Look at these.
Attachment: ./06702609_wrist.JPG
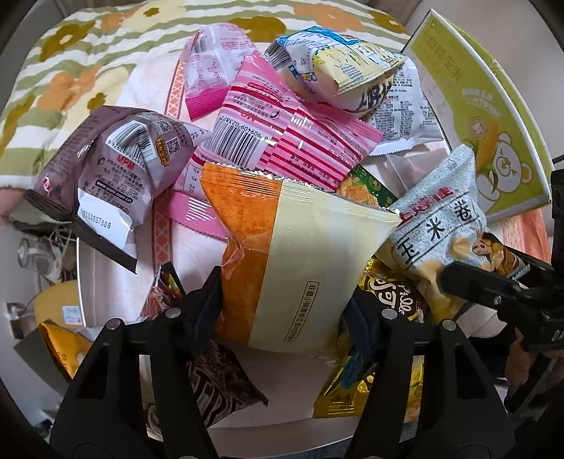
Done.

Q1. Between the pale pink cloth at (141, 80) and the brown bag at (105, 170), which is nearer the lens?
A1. the brown bag

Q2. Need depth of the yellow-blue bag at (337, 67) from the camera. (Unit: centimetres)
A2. about 9.2 cm

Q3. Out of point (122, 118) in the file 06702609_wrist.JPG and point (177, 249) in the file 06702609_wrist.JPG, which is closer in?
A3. point (122, 118) in the file 06702609_wrist.JPG

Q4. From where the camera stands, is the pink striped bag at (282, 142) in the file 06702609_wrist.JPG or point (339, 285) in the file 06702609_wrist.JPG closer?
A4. point (339, 285) in the file 06702609_wrist.JPG

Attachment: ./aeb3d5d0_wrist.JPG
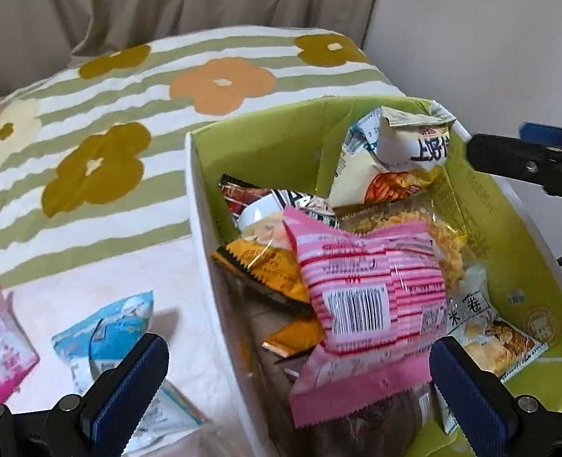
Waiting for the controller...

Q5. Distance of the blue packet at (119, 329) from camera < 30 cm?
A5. yes

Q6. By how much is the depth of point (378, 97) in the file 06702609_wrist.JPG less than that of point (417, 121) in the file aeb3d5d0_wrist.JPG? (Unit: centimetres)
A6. 10.2 cm

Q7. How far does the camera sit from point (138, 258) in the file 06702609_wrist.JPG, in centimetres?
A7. about 14.0 cm

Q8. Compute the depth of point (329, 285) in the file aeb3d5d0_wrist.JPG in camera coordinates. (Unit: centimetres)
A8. about 15.6 cm

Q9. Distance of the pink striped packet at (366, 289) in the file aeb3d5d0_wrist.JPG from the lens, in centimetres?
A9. about 15.6 cm

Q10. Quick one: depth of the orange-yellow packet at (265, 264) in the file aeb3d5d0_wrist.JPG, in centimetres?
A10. about 19.5 cm

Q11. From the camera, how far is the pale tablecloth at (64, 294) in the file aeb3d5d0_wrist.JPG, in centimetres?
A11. about 28.0 cm

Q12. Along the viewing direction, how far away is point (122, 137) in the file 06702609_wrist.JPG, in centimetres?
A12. about 9.0 cm

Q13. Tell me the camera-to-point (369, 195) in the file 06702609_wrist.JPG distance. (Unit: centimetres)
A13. about 17.2 cm

